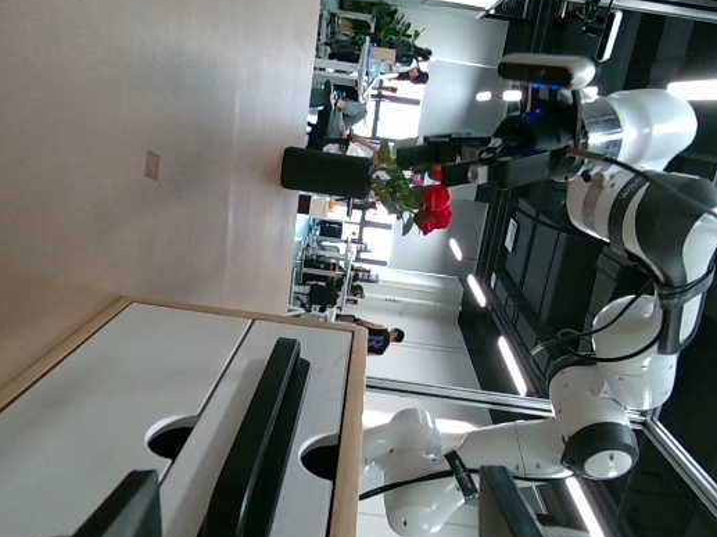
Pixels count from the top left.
### Depth ordering question: the spot at <608, 407> in front of the spot at <125, 412> relative to the camera?
[A] No
[B] Yes
A

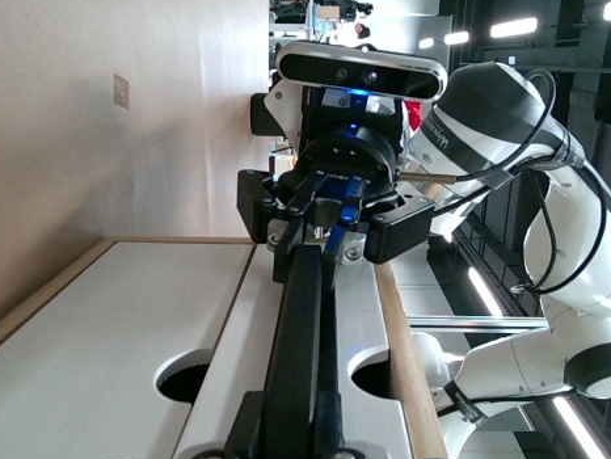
### Depth ordering question: the spot at <540, 252> in front of the spot at <30, 405> relative to the camera?
[A] No
[B] Yes
A

